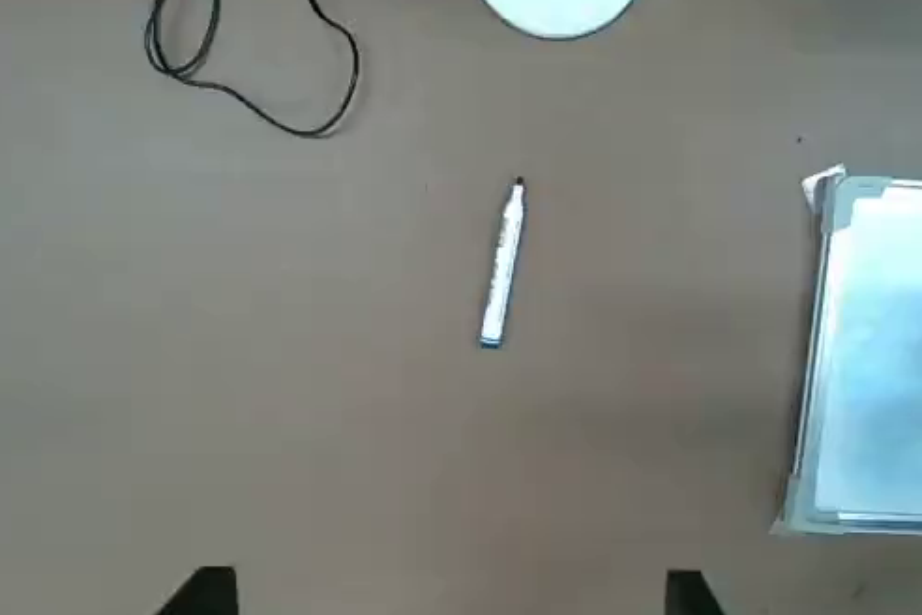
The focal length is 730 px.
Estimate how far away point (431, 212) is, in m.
0.578
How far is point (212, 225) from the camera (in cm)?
57.7
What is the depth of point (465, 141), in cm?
57.0
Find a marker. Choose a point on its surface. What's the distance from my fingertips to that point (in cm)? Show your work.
Where the fingertips would meet: pixel (455, 580), depth ~ 15.6 cm
Marker: pixel (514, 210), depth ~ 57.2 cm
Ahead = object depth - fingertip depth = 57.2 - 15.6 = 41.6 cm
Right of the fingertips ~ 2.4 cm
Down from the fingertips ~ -15.5 cm
Straight-line distance = sqrt(ahead**2 + right**2 + down**2) = sqrt(41.6**2 + 2.4**2 + (-15.5)**2) = 44.5 cm
